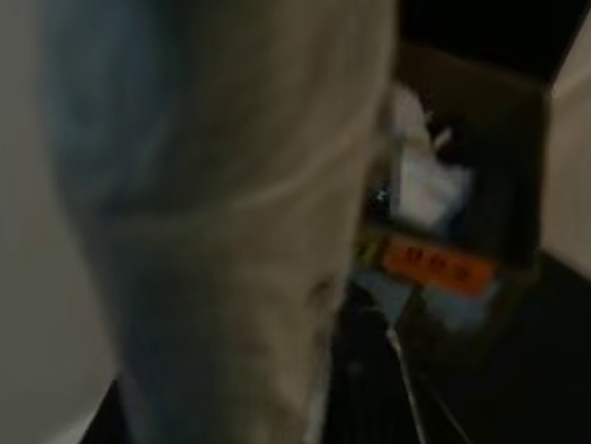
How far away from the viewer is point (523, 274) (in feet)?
2.974

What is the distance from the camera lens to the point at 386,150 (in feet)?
3.376

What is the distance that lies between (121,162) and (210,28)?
12mm

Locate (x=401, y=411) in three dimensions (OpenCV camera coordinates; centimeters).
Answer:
(0.9, 1.7, 7.8)

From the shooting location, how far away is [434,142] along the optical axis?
1.181 m

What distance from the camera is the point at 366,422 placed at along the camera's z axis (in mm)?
75

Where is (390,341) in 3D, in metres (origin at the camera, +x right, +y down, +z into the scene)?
(0.009, 0.012, 0.086)

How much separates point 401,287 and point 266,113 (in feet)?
2.944

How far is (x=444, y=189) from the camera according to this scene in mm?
1013

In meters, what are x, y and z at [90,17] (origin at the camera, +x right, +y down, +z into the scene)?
(-0.014, -0.014, 0.056)

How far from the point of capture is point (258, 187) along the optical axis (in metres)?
0.060

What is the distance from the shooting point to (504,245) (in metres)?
0.976

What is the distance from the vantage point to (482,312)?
0.947 metres

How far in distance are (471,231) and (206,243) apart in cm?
94.7

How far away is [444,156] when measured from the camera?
1.163m
